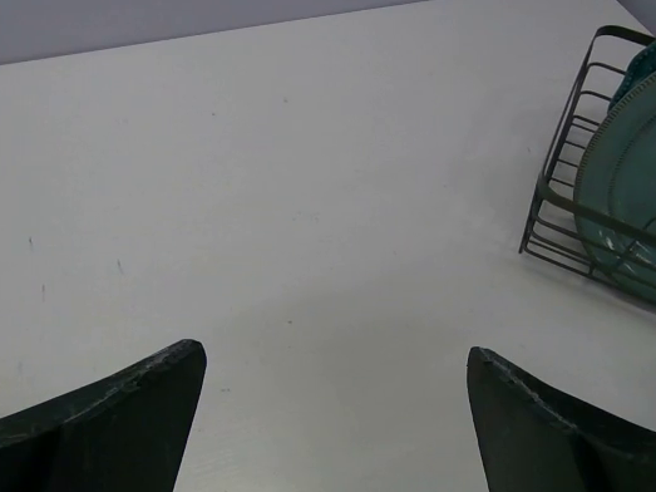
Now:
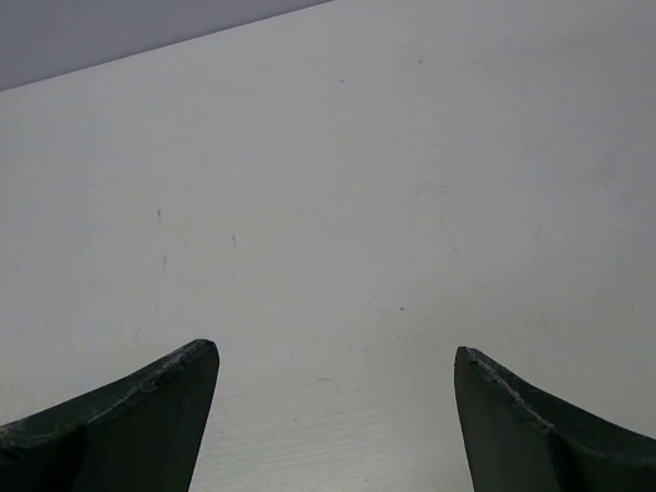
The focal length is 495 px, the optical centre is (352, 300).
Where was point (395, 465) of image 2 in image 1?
[298, 457]
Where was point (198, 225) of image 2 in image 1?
[79, 252]
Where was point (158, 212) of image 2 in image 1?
[31, 239]
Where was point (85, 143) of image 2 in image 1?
out of view
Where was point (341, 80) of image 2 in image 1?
[214, 115]
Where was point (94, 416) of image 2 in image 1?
on the gripper
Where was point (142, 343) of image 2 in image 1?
[29, 374]
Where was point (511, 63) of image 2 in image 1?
[364, 110]
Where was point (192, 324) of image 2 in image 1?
[84, 351]
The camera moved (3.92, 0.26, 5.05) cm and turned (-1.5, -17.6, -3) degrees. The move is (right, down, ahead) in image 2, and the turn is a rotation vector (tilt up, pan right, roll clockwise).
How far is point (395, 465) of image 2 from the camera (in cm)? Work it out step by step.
Match in image 1: (298, 457)
Lens distortion: small
With the camera's turn undone = (298, 457) rotated by (1.5, 17.6, 3) degrees = (443, 445)
Shift in x = 443 - 395 = 48 px
Pixels from centre = 443 - 352 = 91 px
Depth = (focal length · move right - pixels from centre · move ahead) / shift = (495 · 3.92 - 91 · 5.05) / 48 = (1940.4 - 459.55) / 48 = 1480.85 / 48 = 30.9 cm
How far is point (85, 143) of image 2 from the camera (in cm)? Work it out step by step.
Match in image 1: out of view, so can't triangulate
Estimated depth ≈ 51.8 cm
